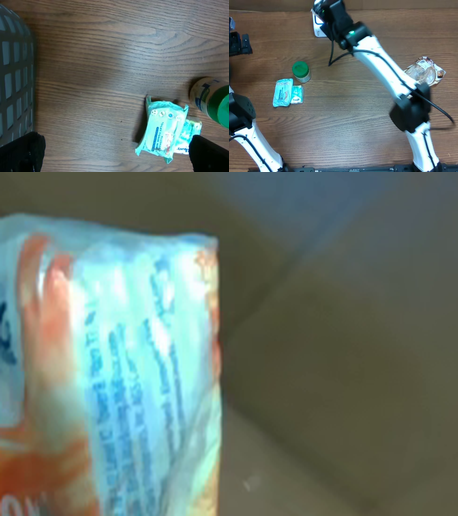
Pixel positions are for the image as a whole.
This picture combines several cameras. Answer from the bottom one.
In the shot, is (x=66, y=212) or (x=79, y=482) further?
(x=66, y=212)

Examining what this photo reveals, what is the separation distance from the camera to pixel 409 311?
1.002 feet

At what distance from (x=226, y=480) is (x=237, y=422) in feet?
0.137

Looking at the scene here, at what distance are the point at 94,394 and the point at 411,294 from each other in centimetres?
24.6

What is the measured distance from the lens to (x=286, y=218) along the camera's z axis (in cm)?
30.5

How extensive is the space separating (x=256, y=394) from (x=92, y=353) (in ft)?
1.050

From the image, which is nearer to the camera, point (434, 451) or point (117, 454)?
point (117, 454)

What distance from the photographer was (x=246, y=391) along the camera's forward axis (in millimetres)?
396

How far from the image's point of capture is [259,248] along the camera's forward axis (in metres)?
0.323

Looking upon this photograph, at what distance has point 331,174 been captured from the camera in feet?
0.924

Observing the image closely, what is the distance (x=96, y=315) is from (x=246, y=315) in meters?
0.280

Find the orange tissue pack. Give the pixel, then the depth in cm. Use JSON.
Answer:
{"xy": [72, 428], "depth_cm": 7.7}

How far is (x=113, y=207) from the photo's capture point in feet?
1.158

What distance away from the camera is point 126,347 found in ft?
0.263

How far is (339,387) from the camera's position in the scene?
357 millimetres

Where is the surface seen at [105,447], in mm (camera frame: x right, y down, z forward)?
(-16, 14, 78)

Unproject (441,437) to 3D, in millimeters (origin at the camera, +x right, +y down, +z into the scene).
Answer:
(113, 52, 344)

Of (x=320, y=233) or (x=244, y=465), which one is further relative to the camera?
(x=244, y=465)
